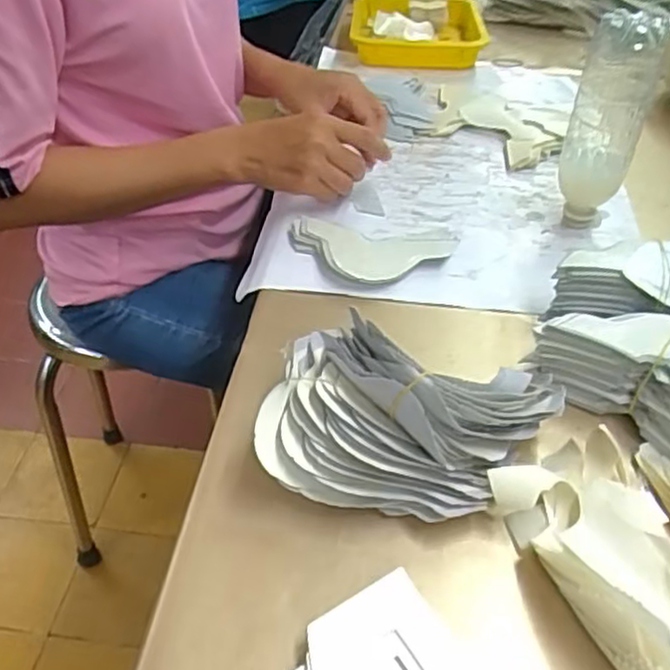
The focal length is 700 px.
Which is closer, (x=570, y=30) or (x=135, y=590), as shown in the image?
(x=570, y=30)

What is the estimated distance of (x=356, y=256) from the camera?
2.095 feet

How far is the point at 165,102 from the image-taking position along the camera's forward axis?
27.32 inches

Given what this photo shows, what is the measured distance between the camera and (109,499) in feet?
4.171

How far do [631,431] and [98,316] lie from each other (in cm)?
57.5

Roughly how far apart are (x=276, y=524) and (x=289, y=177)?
342 millimetres

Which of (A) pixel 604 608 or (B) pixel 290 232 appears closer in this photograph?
(A) pixel 604 608

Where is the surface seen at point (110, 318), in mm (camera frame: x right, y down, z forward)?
(-254, -18, 795)

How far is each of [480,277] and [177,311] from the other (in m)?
0.345

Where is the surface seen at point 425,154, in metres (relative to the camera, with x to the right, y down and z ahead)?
(0.100, -0.200, 0.776)

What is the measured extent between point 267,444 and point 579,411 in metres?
0.231

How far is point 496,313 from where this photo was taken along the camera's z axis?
0.595m

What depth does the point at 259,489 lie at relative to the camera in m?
0.468

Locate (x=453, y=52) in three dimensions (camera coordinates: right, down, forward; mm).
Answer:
(150, -357, 886)

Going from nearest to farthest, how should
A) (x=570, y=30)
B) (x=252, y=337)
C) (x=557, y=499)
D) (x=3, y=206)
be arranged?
(x=557, y=499), (x=252, y=337), (x=3, y=206), (x=570, y=30)

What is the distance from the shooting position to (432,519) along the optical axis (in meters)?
0.440

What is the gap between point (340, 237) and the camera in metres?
0.657

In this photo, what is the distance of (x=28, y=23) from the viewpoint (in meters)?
0.580

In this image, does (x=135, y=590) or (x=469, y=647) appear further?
(x=135, y=590)

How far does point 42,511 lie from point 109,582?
19.4 cm

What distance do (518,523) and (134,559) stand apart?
2.918 feet

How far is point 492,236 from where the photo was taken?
67.4cm

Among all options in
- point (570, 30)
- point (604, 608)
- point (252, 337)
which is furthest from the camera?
point (570, 30)
